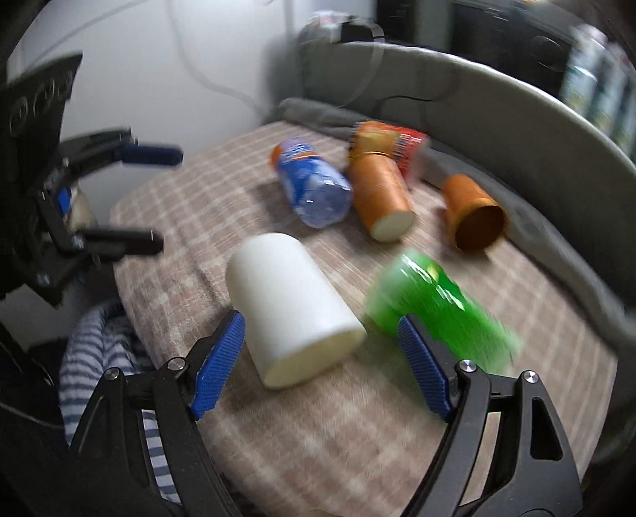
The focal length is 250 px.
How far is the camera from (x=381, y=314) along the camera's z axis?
0.531ft

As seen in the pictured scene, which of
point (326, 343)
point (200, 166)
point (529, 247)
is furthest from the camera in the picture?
point (200, 166)

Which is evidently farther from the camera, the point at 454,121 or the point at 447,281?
the point at 454,121

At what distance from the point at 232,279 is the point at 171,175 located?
340 mm

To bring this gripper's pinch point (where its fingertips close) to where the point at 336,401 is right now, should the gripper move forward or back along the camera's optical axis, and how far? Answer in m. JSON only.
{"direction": "forward", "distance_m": 0.024}

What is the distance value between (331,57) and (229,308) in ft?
1.577

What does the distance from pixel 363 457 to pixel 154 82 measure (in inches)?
24.51

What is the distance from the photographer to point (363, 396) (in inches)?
6.09

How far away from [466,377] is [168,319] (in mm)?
236

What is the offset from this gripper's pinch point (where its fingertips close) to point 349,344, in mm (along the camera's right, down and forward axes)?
(17, 22, 18)

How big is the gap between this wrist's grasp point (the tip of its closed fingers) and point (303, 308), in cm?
1.2

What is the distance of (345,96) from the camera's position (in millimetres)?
418

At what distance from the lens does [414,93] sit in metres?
0.305

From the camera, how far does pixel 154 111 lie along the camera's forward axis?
351 millimetres

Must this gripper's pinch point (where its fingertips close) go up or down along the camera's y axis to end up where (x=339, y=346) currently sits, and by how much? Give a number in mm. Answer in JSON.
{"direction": "down", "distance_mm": 21}

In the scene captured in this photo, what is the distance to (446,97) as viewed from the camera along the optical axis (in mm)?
269

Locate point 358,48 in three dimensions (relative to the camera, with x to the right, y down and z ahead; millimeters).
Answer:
(68, -363, 322)

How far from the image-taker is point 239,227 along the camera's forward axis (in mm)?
274

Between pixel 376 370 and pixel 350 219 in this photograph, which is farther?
pixel 350 219

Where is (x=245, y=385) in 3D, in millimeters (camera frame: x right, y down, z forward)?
(-57, 103, 161)

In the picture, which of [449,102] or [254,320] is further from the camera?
[449,102]

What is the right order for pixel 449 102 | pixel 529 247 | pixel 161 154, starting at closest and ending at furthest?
pixel 161 154 → pixel 529 247 → pixel 449 102

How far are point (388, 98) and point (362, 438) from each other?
0.457 metres

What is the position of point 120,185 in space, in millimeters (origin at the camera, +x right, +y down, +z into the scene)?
(-420, -138, 374)

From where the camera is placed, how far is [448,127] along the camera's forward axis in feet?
0.974

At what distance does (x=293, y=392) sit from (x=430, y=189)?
0.307m

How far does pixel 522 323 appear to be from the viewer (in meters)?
0.178
